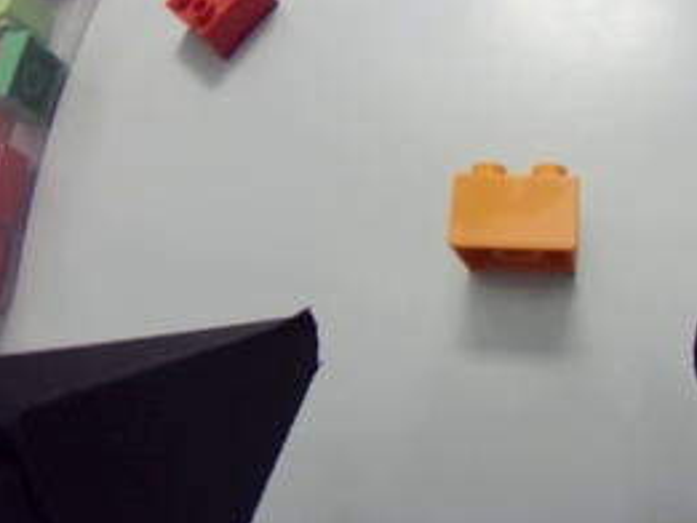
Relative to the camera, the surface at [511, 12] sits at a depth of 18.7 centimeters.
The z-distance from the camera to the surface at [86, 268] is 22.8 centimeters.
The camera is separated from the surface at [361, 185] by 19.3 centimeters.
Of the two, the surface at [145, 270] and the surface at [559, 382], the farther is the surface at [145, 270].
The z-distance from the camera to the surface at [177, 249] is 21.3 centimeters.
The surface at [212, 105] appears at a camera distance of 22.2 centimeters.
